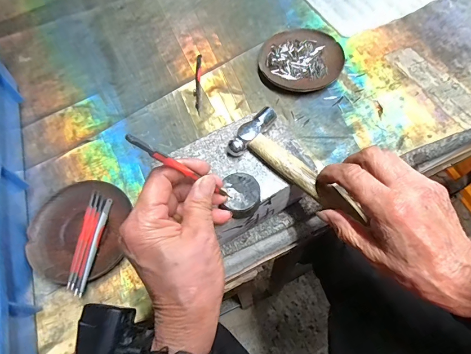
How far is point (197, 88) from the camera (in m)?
0.443
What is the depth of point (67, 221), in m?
0.344
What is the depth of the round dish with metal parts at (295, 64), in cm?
45.0
